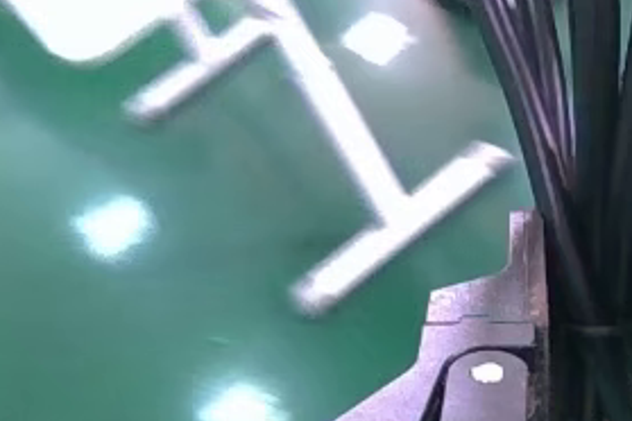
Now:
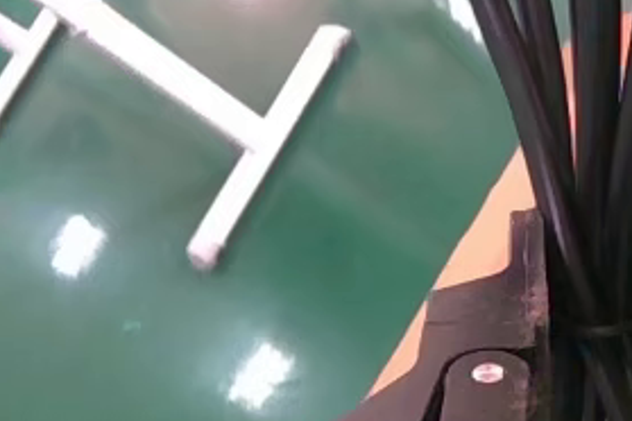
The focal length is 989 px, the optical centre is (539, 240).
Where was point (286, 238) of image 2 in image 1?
[384, 314]
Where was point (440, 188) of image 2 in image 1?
hidden
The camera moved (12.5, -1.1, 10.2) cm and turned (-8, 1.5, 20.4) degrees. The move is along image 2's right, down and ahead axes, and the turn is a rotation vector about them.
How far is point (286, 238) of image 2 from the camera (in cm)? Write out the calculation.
Match in image 1: (384, 314)
Lens distortion: small
With the camera's turn undone = (384, 314) rotated by (8, -1.5, -20.4) degrees = (370, 233)
Disparity in x = 370 - 286 = 84 px
Pixels from centre = 370 - 539 = -169 px
Depth = (focal length * move right - pixels from centre * move ahead) / disparity = (989 * 12.5 - (-169) * 10.2) / 84 = (12362.5 - (-1723.8)) / 84 = 14086.3 / 84 = 167.7 cm
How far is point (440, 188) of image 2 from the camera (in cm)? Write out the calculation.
Match in image 1: hidden, so can't triangulate
Depth by eye ~ 159.6 cm
